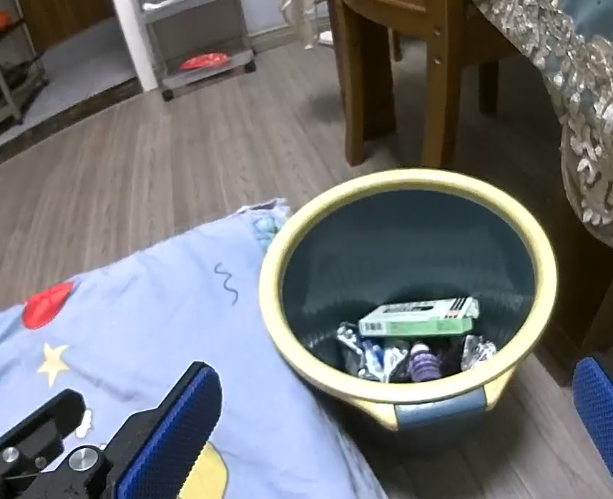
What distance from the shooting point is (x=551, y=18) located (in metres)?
0.286

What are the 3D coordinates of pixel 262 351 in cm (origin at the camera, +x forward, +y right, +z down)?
(37.0, -3.9, 8.6)

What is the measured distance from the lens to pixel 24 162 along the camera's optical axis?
4.667 ft

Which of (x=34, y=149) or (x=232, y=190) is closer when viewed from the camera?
(x=232, y=190)

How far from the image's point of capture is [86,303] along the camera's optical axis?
1.525ft

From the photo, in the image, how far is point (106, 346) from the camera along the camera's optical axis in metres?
0.417

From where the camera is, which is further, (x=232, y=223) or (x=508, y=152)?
(x=508, y=152)

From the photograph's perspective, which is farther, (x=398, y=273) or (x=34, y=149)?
(x=34, y=149)

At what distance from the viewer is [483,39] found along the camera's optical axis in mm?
451

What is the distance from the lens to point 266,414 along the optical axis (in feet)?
1.077

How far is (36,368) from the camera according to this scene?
416 millimetres

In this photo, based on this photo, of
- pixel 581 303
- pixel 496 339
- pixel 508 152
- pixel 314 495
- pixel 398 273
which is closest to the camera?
pixel 314 495

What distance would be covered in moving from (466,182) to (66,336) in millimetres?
463

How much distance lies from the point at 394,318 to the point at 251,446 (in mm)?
251

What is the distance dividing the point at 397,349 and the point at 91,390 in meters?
0.351

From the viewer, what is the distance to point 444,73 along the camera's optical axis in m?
0.480

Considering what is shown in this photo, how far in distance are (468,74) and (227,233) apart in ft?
3.207

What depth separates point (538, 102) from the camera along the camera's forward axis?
0.979 metres

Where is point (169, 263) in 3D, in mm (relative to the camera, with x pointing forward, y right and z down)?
(474, -153, 15)

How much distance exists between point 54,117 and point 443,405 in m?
1.973

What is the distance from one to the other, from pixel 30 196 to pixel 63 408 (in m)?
1.346

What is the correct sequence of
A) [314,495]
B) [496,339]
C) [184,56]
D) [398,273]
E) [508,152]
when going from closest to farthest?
[314,495] → [496,339] → [398,273] → [508,152] → [184,56]

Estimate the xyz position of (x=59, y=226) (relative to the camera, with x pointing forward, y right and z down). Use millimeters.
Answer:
(1041, -664, -55)
